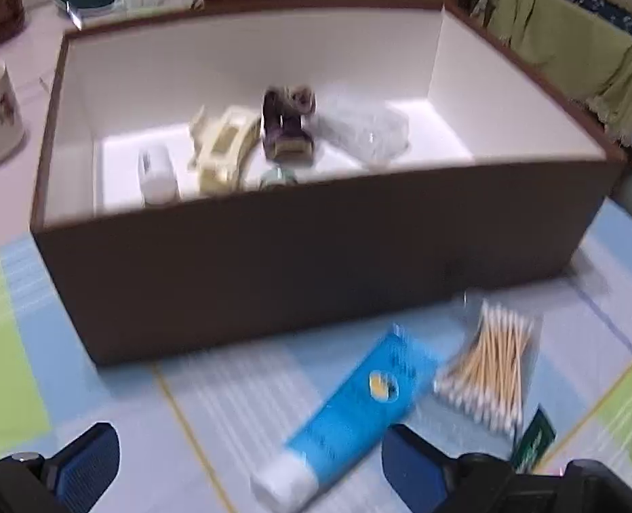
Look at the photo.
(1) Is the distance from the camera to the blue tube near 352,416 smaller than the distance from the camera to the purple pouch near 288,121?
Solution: Yes
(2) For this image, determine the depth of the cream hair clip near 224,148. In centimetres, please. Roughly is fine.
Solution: Roughly 40 centimetres
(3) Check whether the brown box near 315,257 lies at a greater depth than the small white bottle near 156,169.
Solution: No
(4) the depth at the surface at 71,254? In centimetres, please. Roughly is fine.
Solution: Roughly 21 centimetres
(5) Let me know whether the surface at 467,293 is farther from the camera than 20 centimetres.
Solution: Yes
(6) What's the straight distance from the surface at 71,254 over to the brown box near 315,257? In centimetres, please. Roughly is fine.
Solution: Roughly 12 centimetres
